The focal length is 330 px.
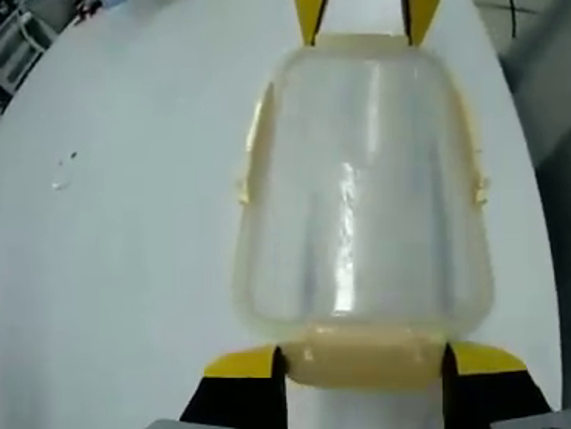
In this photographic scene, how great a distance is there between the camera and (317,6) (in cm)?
17.7

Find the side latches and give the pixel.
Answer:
[256,138]

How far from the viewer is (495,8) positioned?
4.893 ft

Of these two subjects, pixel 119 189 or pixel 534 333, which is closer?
pixel 534 333

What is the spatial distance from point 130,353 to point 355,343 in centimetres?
25.2

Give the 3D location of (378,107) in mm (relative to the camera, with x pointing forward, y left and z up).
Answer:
(193, -57, 67)

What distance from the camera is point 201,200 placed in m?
0.319

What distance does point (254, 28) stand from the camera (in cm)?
44.1

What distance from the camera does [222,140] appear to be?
34.8cm

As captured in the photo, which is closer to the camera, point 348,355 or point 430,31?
point 348,355

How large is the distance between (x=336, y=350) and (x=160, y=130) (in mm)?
358

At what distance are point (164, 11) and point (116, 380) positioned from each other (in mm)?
666

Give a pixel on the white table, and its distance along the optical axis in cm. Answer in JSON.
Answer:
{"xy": [121, 208], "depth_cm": 34.7}

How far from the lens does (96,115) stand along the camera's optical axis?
0.453 metres

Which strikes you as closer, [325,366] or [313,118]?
[325,366]

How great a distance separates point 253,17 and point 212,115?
0.711ft

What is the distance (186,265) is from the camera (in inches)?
11.56

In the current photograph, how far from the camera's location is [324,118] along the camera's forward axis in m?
0.199

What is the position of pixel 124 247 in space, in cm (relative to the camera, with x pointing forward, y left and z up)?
(32.2, 17.5, -3.6)
